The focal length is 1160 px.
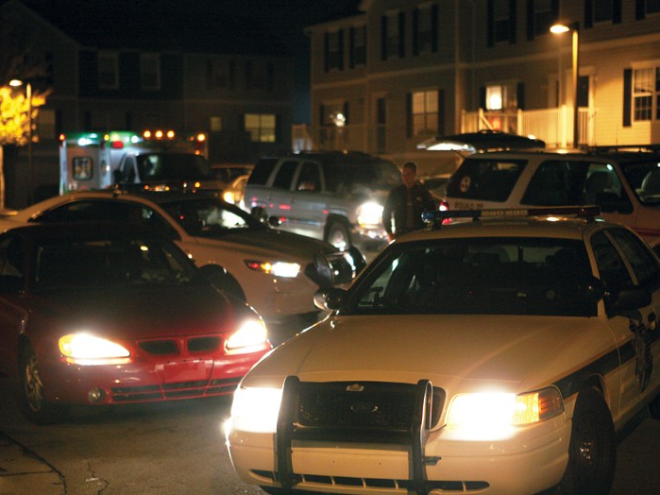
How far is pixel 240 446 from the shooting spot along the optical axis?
5882 mm

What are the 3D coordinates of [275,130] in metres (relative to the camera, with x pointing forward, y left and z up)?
(67.08, 3.17, 6.75)

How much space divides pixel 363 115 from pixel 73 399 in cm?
3851

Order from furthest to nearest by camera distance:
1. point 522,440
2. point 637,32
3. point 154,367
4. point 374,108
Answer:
point 374,108 > point 637,32 > point 154,367 > point 522,440

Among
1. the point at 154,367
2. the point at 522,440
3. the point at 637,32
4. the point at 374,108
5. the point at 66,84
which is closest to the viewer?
the point at 522,440

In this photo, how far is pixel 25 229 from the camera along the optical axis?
10048mm

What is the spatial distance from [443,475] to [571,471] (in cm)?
78

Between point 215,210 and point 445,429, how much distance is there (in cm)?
970

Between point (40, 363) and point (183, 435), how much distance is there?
1.22 m

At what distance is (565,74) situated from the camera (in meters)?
33.8

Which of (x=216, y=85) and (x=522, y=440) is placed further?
(x=216, y=85)

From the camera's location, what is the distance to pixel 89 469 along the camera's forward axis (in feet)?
23.9

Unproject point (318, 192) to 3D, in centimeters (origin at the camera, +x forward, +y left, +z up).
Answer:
(2058, 20, 98)

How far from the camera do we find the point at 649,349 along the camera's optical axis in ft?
23.7

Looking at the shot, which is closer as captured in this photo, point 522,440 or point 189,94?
point 522,440

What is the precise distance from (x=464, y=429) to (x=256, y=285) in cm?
765

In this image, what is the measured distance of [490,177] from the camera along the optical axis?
1485cm

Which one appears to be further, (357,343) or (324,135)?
(324,135)

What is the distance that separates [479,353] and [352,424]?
78 centimetres

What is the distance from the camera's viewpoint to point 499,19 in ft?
122

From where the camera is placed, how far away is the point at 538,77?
117ft

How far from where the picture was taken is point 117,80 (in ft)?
207

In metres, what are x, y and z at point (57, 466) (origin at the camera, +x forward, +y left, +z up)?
(7.35, 1.73, -1.38)
